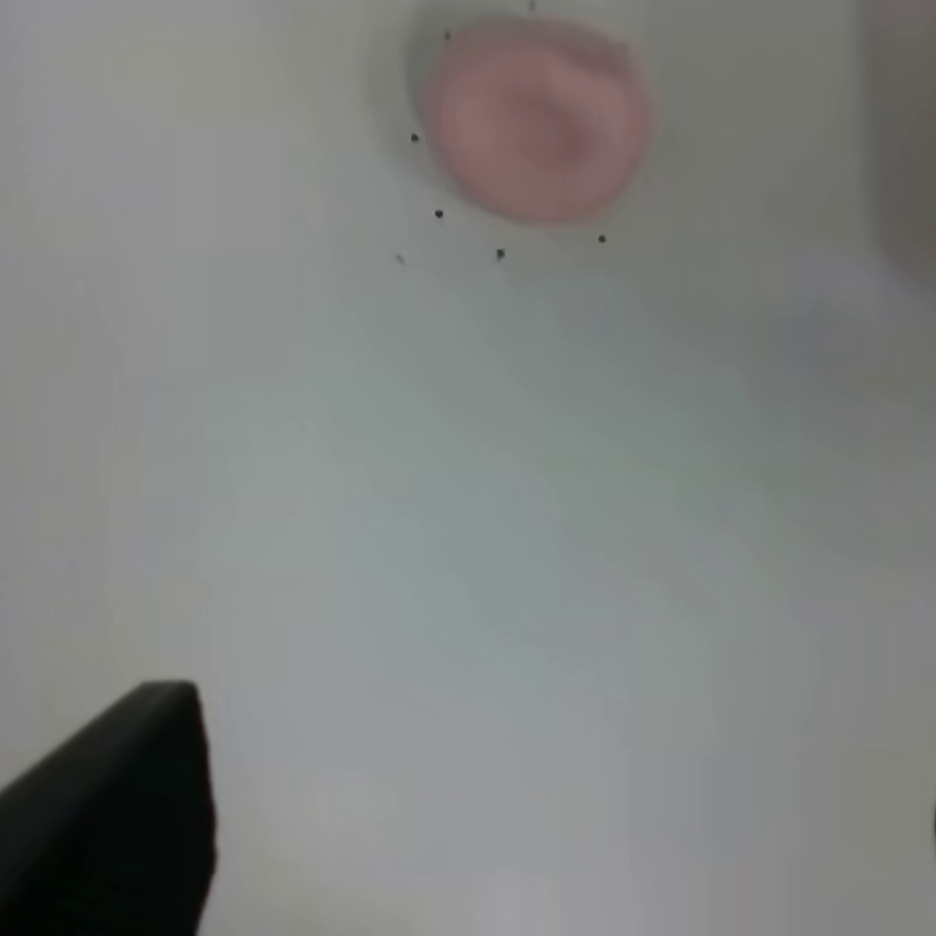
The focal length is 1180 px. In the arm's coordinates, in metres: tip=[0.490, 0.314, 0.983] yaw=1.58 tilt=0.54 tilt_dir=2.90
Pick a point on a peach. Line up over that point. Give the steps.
Peach: pixel (535, 116)
Going straight down, the gripper lands at: (434, 664)
Offset right in the picture ≈ 0.034 m
Offset up in the picture ≈ 0.184 m
Picture right, in the arm's axes = (cos(yaw), sin(yaw)) = (cos(1.58), sin(1.58)) = (-0.009, 1.000)
Picture up, in the arm's axes = (-sin(yaw), cos(yaw)) = (-1.000, -0.009)
Move = offset right × picture right + offset up × picture up = 0.034 × (-0.009, 1.000) + 0.184 × (-1.000, -0.009) = (-0.184, 0.032) m
Target = tip + move = (0.490, 0.314) + (-0.184, 0.032) = (0.306, 0.346) m
Distance to move = √((-0.184)² + 0.032²) = 0.187 m
Lined up before the move (within 0.02 m)? 0.187 ≥ 0.02, so no
